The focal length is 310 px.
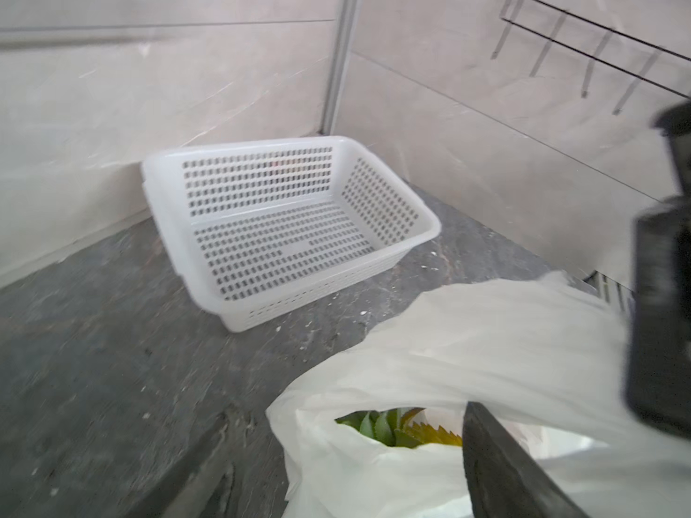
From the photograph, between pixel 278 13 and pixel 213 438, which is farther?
pixel 278 13

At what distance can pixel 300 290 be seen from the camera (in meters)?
0.33

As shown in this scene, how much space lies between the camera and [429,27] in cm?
60.9

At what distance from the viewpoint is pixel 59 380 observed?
0.32 meters

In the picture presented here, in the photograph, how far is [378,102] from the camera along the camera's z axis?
72.7 centimetres

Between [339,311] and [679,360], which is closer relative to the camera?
[679,360]

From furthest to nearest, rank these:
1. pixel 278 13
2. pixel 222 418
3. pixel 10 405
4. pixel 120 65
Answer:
pixel 278 13 → pixel 120 65 → pixel 10 405 → pixel 222 418

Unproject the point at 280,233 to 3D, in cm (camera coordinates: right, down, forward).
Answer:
(-10.5, -3.9, 51.4)

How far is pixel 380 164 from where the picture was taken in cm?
53.3

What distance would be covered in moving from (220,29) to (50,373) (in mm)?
447

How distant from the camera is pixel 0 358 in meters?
0.32

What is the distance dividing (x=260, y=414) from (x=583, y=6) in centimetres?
74.2

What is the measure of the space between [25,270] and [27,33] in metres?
0.24

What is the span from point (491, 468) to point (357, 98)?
787 millimetres

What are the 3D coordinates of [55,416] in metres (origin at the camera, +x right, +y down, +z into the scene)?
(-0.261, 0.133, 0.297)

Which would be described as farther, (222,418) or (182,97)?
(182,97)

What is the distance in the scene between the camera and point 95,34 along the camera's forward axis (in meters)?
0.34

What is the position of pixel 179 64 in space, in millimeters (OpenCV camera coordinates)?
(-224, -247, 425)

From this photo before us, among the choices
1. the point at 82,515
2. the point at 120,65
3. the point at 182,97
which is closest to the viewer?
the point at 82,515

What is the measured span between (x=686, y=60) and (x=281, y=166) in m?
0.66

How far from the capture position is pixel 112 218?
1.476 feet

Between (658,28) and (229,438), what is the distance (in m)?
0.75

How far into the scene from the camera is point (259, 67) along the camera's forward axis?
21.40 inches
